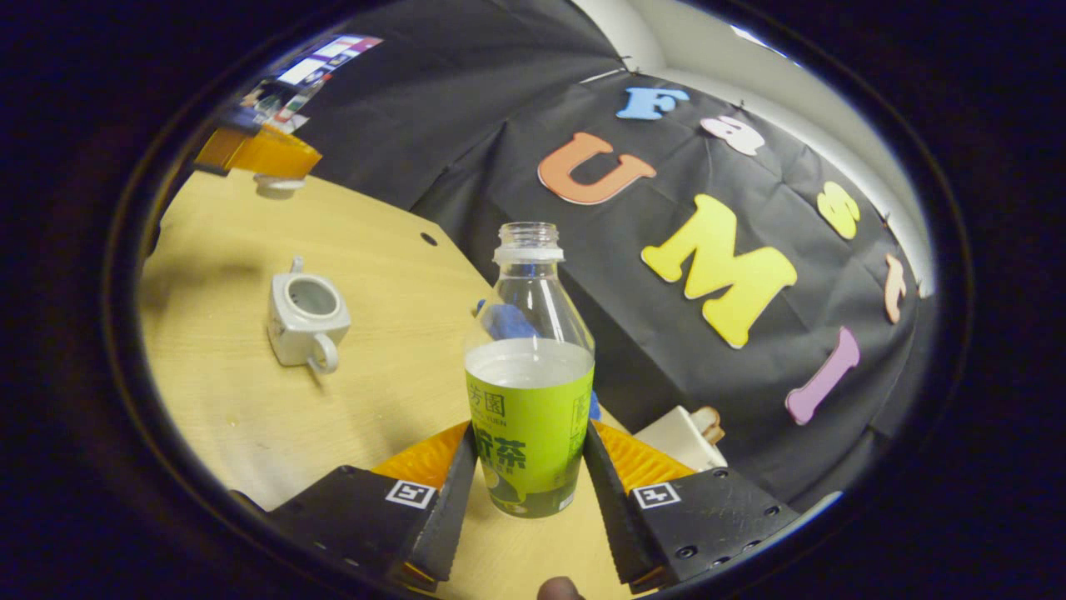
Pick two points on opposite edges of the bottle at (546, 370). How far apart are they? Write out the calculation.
Actual size: about 5.5 cm
Edge pixels: (465, 370), (593, 370)
Apparent size = 593 - 465 = 128 px
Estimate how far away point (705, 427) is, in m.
0.38
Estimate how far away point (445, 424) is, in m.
0.24
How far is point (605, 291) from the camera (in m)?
0.63
